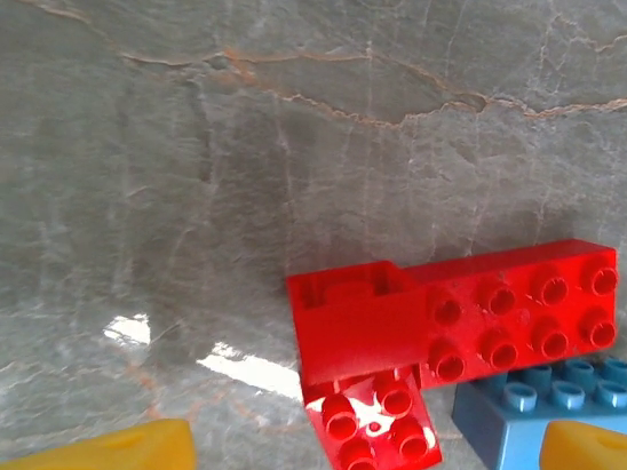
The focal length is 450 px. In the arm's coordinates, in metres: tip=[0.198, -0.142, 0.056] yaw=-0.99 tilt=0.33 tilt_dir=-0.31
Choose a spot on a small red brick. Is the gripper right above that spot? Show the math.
Small red brick: pixel (372, 429)
Spot straight below the gripper: (340, 381)
Error right in the image ≈ 0.009 m
Error up in the image ≈ -0.017 m
Image right, in the arm's axes = (cos(yaw), sin(yaw)) = (cos(-0.99), sin(-0.99)) = (0.549, -0.836)
Image up, in the arm's axes = (-sin(yaw), cos(yaw)) = (0.836, 0.549)
Move = error right · image right + error up · image up = 0.009 · (0.549, -0.836) + (-0.017) · (0.836, 0.549) = (-0.009, -0.017) m
New position = tip + move = (0.198, -0.142) + (-0.009, -0.017) = (0.189, -0.159) m
Length of the move = √((-0.009)² + (-0.017)²) = 0.019 m
Lined up (within 0.02 m)? 0.019 < 0.02, so yes
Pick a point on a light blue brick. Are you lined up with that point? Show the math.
Light blue brick: pixel (572, 406)
Spot straight below the gripper: (340, 381)
Error right in the image ≈ 0.066 m
Error up in the image ≈ -0.014 m
Image right, in the arm's axes = (cos(yaw), sin(yaw)) = (cos(-0.99), sin(-0.99)) = (0.549, -0.836)
Image up, in the arm's axes = (-sin(yaw), cos(yaw)) = (0.836, 0.549)
Move = error right · image right + error up · image up = 0.066 · (0.549, -0.836) + (-0.014) · (0.836, 0.549) = (0.025, -0.063) m
New position = tip + move = (0.198, -0.142) + (0.025, -0.063) = (0.223, -0.205) m
Length of the move = √(0.025² + (-0.063)²) = 0.068 m
Lined up (within 0.02 m)? 0.068 ≥ 0.02, so no
